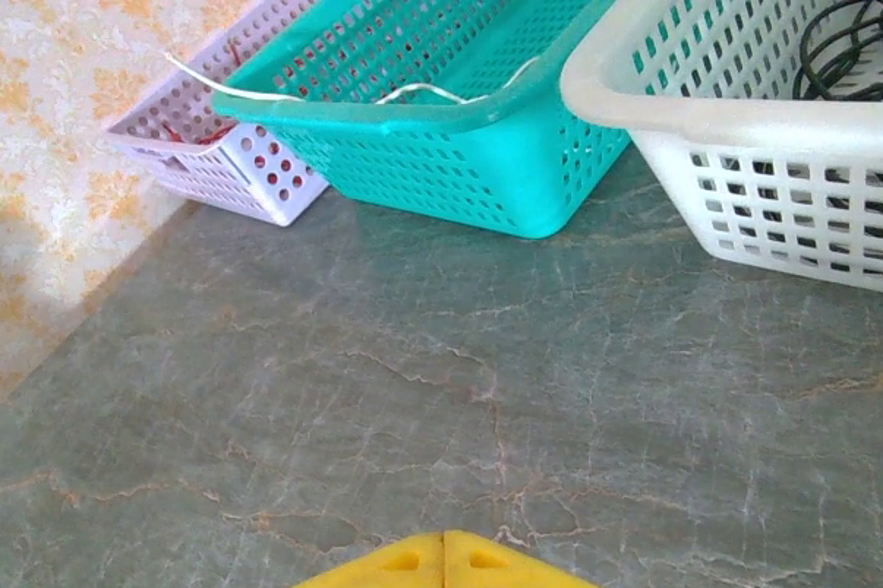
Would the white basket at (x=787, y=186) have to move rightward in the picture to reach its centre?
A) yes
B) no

B

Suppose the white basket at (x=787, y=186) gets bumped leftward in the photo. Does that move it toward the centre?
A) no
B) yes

B

